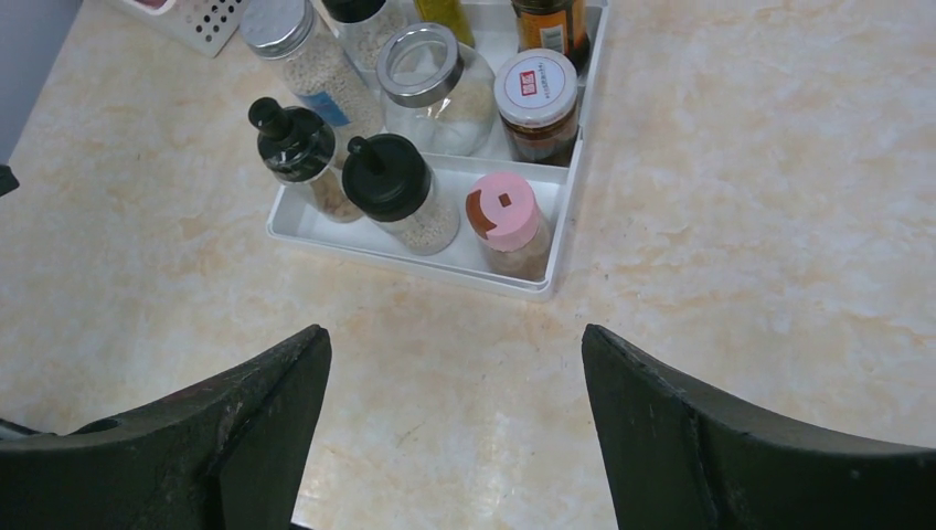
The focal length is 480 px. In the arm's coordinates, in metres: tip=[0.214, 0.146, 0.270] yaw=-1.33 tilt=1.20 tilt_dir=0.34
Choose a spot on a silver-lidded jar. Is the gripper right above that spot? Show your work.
Silver-lidded jar: at (290, 39)
Where the gripper would land: (537, 392)
Error right in the image ≈ -0.156 m
Error up in the image ≈ 0.244 m
Image right, in the arm's axes = (cos(yaw), sin(yaw)) = (cos(-1.33), sin(-1.33)) = (0.238, -0.971)
Image up, in the arm's axes = (-sin(yaw), cos(yaw)) = (0.971, 0.238)
Move = error right · image right + error up · image up = -0.156 · (0.238, -0.971) + 0.244 · (0.971, 0.238) = (0.200, 0.210) m
Goal = tip + move = (0.214, 0.146) + (0.200, 0.210) = (0.414, 0.356) m
Distance to move = √(0.200² + 0.210²) = 0.290 m
Lined up (within 0.02 m)? 0.290 ≥ 0.02, so no
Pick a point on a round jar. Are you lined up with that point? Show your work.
Round jar: at (538, 82)
Where the gripper would land: (537, 392)
Error right in the image ≈ 0.019 m
Error up in the image ≈ 0.214 m
Image right, in the arm's axes = (cos(yaw), sin(yaw)) = (cos(-1.33), sin(-1.33)) = (0.238, -0.971)
Image up, in the arm's axes = (-sin(yaw), cos(yaw)) = (0.971, 0.238)
Move = error right · image right + error up · image up = 0.019 · (0.238, -0.971) + 0.214 · (0.971, 0.238) = (0.212, 0.032) m
Goal = tip + move = (0.214, 0.146) + (0.212, 0.032) = (0.426, 0.178) m
Distance to move = √(0.212² + 0.032²) = 0.214 m
Lined up (within 0.02 m)? 0.214 ≥ 0.02, so no
